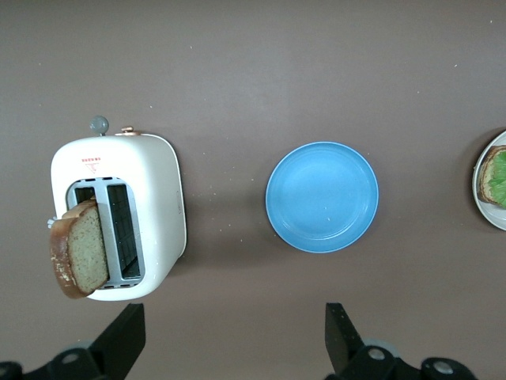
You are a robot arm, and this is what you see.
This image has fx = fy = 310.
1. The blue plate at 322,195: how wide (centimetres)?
Maybe 19.8 centimetres.
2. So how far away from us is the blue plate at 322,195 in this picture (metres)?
Maybe 0.553 metres.
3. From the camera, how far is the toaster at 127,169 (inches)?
Estimated at 15.2 inches.
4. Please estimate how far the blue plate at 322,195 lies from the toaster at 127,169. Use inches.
roughly 13.0 inches
